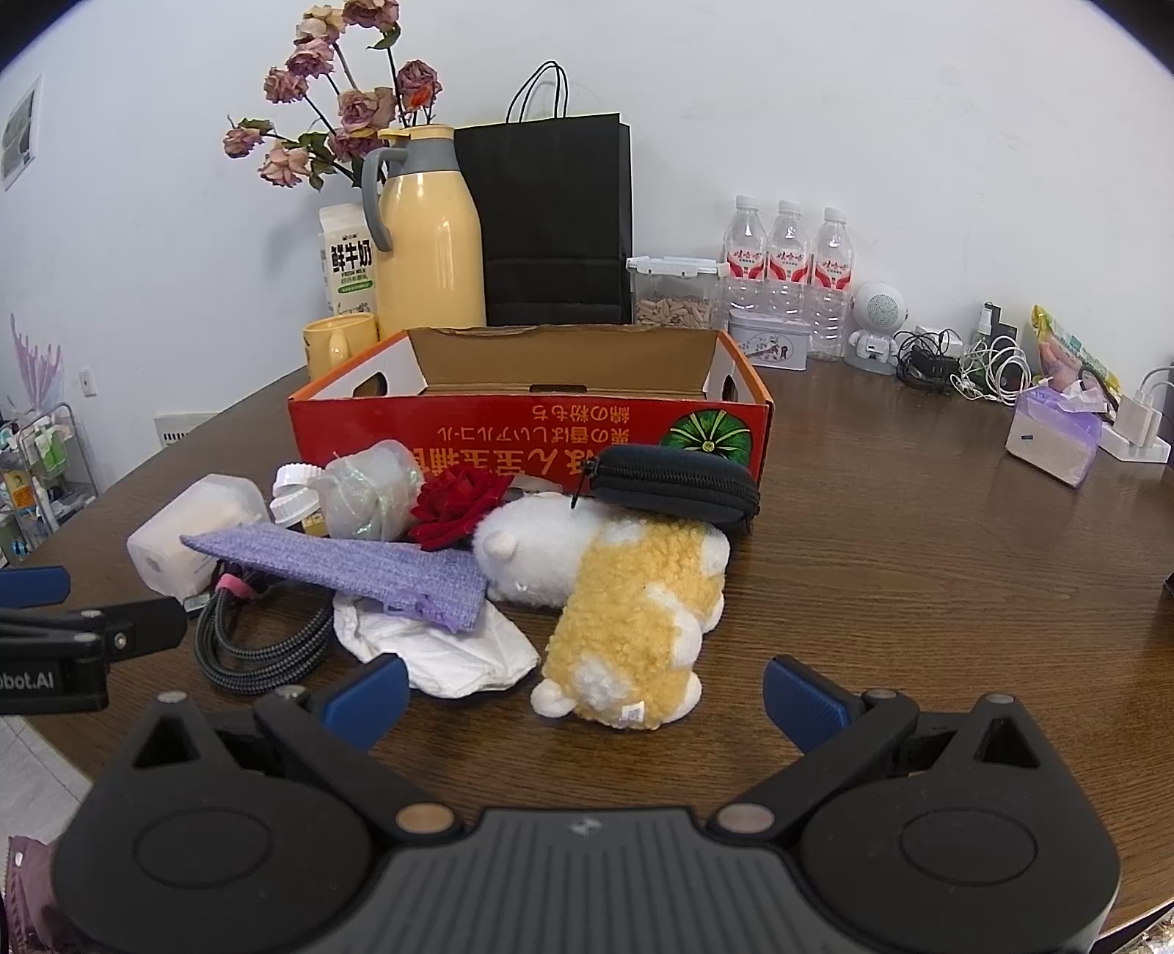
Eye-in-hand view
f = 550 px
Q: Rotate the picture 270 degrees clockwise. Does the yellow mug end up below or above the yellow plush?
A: below
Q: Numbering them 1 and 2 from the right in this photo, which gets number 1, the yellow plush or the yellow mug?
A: the yellow plush
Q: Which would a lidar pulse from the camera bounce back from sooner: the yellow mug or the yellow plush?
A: the yellow plush
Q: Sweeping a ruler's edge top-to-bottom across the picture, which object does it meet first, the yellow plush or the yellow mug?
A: the yellow mug
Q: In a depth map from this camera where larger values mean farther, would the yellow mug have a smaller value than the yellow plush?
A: no
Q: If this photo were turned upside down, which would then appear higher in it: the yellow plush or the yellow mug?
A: the yellow plush
